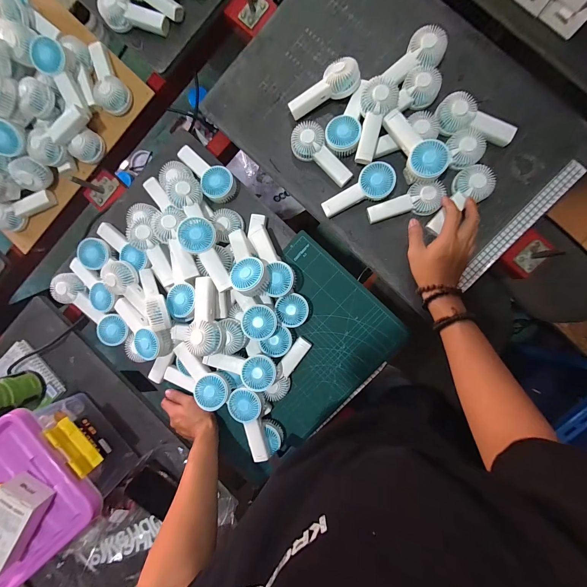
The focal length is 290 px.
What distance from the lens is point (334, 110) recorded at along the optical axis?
22.09 inches

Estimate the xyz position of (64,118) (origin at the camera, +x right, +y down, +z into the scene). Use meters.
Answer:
(-0.445, -0.340, 0.555)

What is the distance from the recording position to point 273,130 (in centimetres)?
57.6

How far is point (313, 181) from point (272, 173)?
0.084m

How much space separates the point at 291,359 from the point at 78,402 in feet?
1.586

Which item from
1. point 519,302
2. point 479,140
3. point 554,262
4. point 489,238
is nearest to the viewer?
point 479,140

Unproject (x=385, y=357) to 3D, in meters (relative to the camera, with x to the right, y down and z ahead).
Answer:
(0.182, 0.126, 0.564)

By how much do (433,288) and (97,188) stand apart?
715mm

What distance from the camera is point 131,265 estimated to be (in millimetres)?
571

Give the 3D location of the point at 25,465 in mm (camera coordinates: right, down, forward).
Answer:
(-475, 304, 506)

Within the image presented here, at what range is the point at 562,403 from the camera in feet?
3.177

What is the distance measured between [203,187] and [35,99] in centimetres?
36.8

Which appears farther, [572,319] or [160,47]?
[572,319]

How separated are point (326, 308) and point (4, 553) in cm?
66.6

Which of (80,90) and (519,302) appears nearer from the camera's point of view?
(80,90)

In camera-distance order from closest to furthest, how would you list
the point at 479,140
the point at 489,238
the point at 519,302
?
the point at 479,140 → the point at 489,238 → the point at 519,302

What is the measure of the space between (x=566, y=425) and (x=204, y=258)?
99.3 centimetres

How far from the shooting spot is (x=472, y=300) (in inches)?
34.91

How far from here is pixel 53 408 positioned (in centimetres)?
58.9

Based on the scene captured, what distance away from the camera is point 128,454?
0.658 meters

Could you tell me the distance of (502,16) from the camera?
1.756 ft

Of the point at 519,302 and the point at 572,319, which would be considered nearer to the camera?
the point at 572,319

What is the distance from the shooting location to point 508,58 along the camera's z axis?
52.7cm
